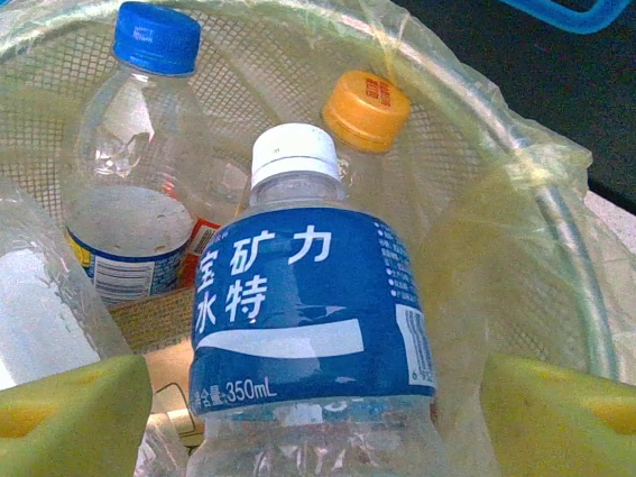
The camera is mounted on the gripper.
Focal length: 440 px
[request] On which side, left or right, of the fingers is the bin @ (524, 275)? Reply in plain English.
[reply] Hmm, right.
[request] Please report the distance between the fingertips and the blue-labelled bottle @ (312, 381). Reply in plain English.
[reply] 0.5 cm, roughly.
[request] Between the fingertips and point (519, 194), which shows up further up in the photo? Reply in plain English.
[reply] In the photo, point (519, 194) appears further up.
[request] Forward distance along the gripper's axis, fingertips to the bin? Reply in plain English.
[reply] The bin is 5.1 cm ahead.
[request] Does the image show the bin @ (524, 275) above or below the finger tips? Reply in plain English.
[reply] The bin @ (524, 275) appears above the finger tips in the image.
